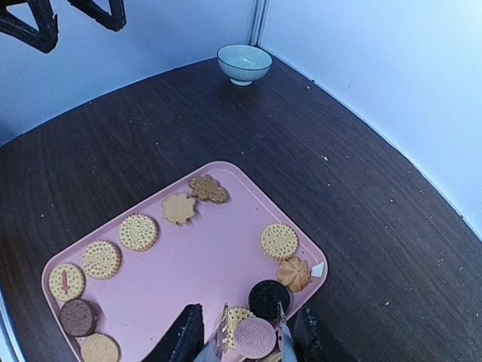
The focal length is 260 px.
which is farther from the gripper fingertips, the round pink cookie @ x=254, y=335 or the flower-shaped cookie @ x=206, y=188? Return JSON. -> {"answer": "flower-shaped cookie"}
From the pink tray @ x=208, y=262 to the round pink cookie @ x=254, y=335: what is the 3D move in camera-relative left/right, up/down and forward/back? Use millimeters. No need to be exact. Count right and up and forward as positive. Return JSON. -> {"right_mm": 53, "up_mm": -66, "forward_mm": -54}
